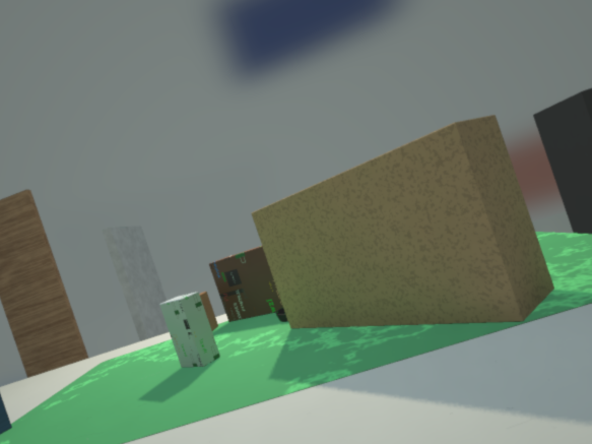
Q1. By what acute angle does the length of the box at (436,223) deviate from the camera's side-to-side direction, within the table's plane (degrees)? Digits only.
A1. 48

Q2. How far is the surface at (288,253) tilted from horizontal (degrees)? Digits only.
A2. 90

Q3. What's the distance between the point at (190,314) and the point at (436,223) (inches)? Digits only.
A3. 10

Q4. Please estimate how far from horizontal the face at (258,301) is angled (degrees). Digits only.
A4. 90

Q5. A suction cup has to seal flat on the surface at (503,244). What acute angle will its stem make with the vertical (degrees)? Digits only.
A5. 89

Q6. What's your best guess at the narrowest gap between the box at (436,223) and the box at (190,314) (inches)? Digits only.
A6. 3

